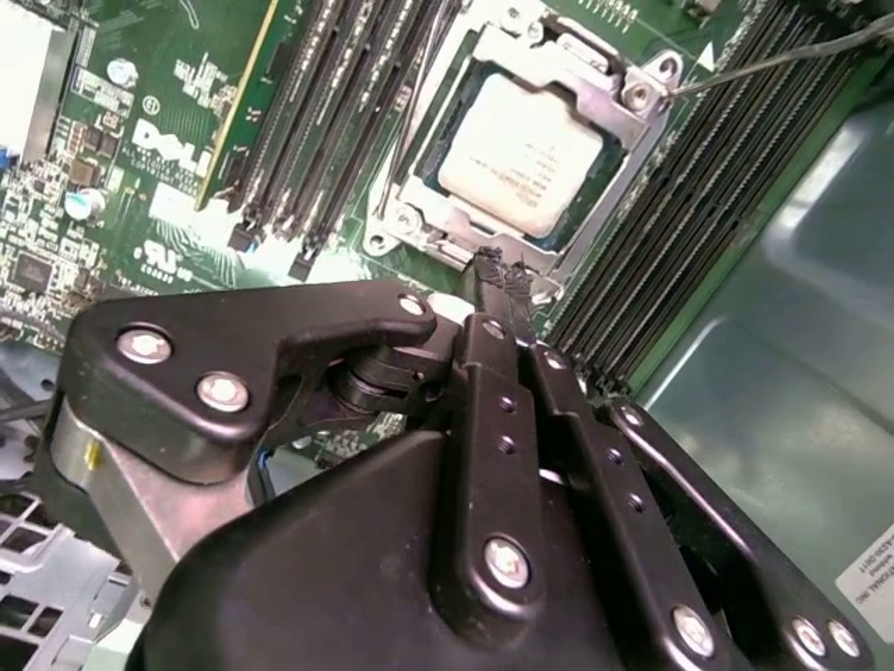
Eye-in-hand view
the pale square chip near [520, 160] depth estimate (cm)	17.7
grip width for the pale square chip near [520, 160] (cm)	4.3
